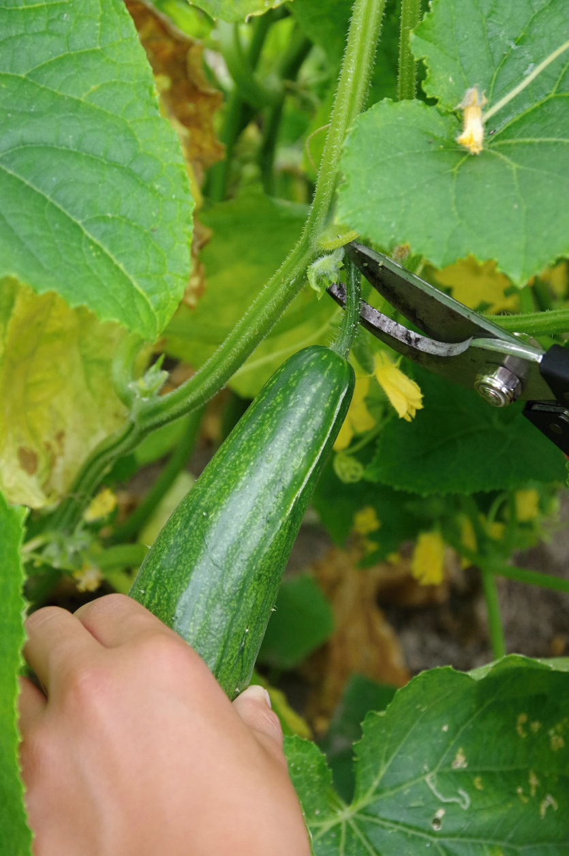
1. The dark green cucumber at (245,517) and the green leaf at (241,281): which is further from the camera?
the green leaf
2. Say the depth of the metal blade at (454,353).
40.0 centimetres
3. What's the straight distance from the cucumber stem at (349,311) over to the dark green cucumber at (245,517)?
7.9 centimetres
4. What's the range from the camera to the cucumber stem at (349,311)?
41.1 centimetres
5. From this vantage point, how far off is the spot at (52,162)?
38.6 centimetres
